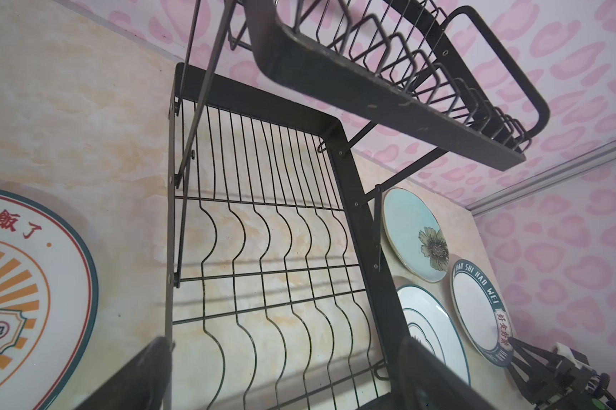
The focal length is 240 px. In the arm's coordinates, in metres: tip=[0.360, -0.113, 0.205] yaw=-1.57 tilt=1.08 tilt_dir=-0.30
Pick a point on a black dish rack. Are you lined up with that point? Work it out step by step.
Black dish rack: at (297, 158)
Spot straight below the gripper: (187, 359)
Error right in the picture ≈ 0.130 m
Error up in the picture ≈ 0.297 m
Picture right, in the arm's axes = (cos(yaw), sin(yaw)) = (cos(-1.57), sin(-1.57)) = (0.001, -1.000)
Picture up, in the arm's axes = (-sin(yaw), cos(yaw)) = (1.000, 0.001)
Move = error right · picture right + error up · picture up = 0.130 · (0.001, -1.000) + 0.297 · (1.000, 0.001) = (0.297, -0.130) m
Target = tip + move = (0.360, -0.113) + (0.297, -0.130) = (0.657, -0.243) m
Distance to move = √(0.297² + (-0.130)²) = 0.324 m
Lined up (within 0.02 m)? 0.324 ≥ 0.02, so no
